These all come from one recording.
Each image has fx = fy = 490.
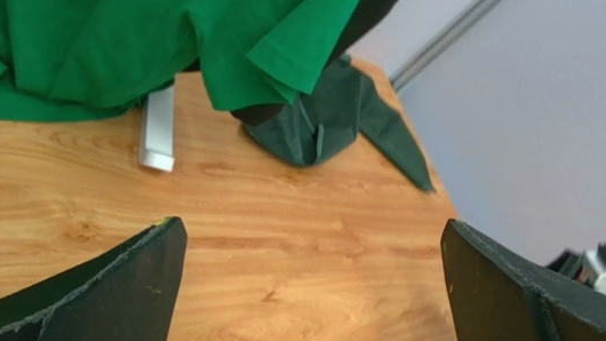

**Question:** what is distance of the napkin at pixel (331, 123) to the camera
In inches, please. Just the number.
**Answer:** 31.2

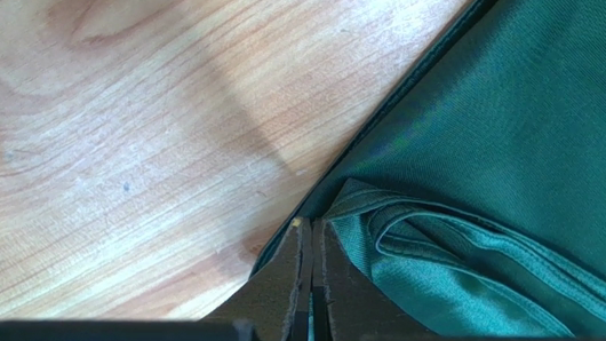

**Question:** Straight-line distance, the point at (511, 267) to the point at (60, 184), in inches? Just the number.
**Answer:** 6.8

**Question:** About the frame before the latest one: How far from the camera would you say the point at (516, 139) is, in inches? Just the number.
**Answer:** 36.7

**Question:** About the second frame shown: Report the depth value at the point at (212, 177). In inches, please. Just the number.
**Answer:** 6.5

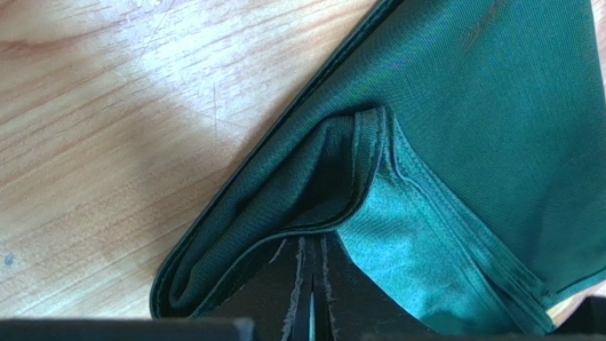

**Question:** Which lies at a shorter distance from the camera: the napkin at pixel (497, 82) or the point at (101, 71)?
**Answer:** point at (101, 71)

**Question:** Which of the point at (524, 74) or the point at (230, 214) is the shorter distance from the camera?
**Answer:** point at (230, 214)

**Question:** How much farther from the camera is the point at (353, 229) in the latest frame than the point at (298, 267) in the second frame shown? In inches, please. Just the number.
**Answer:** 2.4

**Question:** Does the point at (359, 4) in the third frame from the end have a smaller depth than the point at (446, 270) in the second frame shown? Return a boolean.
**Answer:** false

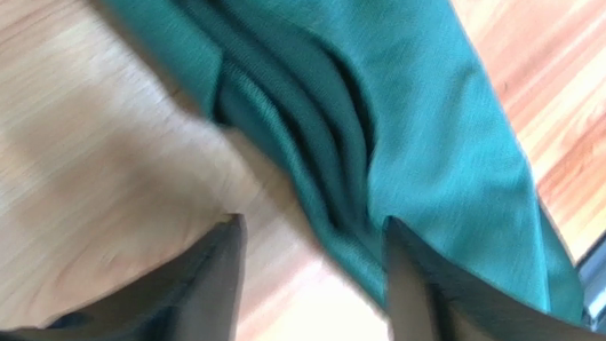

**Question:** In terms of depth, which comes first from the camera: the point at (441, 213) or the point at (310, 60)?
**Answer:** point at (310, 60)

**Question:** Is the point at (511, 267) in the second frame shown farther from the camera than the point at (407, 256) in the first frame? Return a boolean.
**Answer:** false

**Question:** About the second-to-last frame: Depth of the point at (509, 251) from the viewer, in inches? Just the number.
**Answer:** 9.3

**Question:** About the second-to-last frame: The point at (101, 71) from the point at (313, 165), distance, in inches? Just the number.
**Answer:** 2.5

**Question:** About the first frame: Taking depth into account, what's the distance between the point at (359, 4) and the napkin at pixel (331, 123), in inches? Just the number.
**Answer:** 16.2

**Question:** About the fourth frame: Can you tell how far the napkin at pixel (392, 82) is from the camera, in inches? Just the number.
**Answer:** 6.6

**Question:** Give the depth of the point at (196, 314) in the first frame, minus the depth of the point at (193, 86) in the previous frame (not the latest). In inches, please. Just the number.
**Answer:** 13.2

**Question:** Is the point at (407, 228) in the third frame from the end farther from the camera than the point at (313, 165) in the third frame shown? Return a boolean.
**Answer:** true

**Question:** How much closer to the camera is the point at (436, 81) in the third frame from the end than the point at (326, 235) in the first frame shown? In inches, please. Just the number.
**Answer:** 18.9

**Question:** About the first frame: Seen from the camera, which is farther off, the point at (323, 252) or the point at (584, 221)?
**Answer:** point at (584, 221)

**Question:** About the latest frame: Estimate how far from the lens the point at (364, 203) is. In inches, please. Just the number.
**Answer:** 6.7

